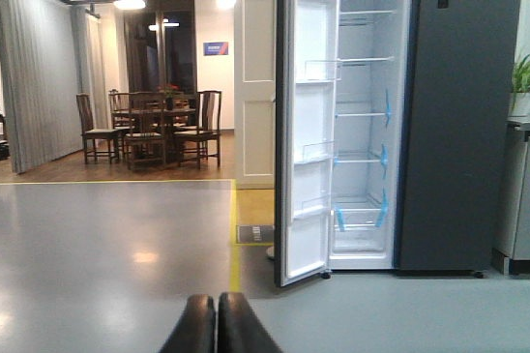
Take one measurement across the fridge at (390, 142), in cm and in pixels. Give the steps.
Real span ≈ 114.9 cm
Edges: (276, 142), (503, 143)
Span in the image = √((503 - 276)² + (143 - 142)²) = 227 px
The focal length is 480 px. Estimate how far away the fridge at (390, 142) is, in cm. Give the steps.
Depth = focal length · real span / span in the image = 480 · 114.9 / 227 = 243.0 cm
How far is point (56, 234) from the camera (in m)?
3.604
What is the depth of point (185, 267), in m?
2.822
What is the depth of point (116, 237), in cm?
346.0
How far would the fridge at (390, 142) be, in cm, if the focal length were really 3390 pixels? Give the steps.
Depth = focal length · real span / span in the image = 3390 · 114.9 / 227 = 1715.9 cm
